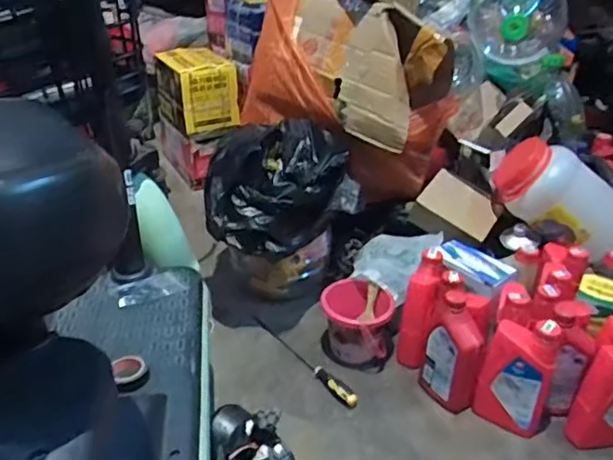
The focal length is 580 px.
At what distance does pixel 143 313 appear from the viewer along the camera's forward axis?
0.926 metres

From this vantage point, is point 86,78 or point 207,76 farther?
point 207,76

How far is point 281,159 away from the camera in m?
1.264

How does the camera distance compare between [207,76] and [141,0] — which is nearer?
[207,76]

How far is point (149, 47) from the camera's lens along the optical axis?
8.289 feet

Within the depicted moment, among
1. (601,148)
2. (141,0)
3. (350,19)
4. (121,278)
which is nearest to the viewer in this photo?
(121,278)

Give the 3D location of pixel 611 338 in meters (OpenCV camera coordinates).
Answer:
(0.599, 0.212, 1.132)

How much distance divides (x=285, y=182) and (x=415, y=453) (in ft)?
1.979

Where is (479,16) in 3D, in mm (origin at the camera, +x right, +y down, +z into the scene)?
(575, -711, 1914)

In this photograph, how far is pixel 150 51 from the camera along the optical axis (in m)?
2.525

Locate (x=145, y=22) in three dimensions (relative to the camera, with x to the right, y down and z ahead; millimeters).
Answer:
(-700, -901, 2504)

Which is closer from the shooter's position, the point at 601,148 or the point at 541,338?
the point at 541,338

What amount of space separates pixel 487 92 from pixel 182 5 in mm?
1340

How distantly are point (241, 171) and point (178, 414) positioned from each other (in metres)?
0.627

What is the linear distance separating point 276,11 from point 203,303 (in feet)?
2.793

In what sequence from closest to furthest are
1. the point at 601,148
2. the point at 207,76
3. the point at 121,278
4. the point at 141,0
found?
the point at 121,278 → the point at 601,148 → the point at 207,76 → the point at 141,0

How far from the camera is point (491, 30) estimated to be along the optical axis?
6.075ft

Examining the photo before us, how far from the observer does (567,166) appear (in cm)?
127.8

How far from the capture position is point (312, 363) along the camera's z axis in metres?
1.261

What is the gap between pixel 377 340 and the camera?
1.182m

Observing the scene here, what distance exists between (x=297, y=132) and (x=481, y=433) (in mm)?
730

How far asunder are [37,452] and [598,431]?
1031 mm

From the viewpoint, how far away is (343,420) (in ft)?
3.541
